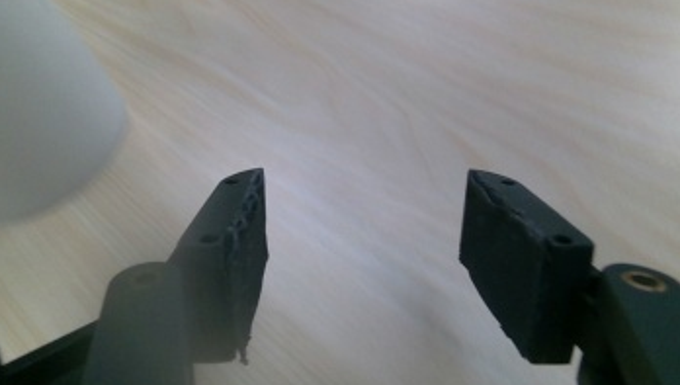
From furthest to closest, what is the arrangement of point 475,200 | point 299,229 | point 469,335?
point 299,229
point 469,335
point 475,200

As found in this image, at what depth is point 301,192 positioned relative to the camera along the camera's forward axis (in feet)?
0.532

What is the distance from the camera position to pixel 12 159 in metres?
0.143

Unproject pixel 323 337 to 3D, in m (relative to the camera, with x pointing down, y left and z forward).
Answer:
(0.046, 0.005, 0.137)

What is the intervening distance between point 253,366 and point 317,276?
1.37 inches

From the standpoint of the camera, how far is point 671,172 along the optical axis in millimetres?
154

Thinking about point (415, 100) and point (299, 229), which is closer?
point (299, 229)

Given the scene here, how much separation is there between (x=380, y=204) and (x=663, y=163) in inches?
4.08

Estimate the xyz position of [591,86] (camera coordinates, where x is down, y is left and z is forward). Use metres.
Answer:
(-0.043, -0.103, 0.175)

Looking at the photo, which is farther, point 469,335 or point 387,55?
point 387,55

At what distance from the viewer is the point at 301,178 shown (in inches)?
6.50

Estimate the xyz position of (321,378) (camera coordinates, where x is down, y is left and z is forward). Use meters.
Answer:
(0.057, 0.006, 0.131)

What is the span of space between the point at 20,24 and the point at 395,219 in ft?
0.449

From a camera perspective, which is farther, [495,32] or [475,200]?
[495,32]

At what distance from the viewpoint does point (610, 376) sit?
2.63 inches

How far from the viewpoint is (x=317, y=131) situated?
6.90 inches

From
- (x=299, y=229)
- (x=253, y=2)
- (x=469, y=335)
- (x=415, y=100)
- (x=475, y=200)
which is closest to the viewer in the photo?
(x=475, y=200)

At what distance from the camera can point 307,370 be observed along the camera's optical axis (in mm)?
133

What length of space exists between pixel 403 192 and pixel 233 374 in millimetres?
84

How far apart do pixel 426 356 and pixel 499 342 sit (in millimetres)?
22

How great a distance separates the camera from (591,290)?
0.074 metres

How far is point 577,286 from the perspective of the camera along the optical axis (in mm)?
74

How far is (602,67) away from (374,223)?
120 millimetres
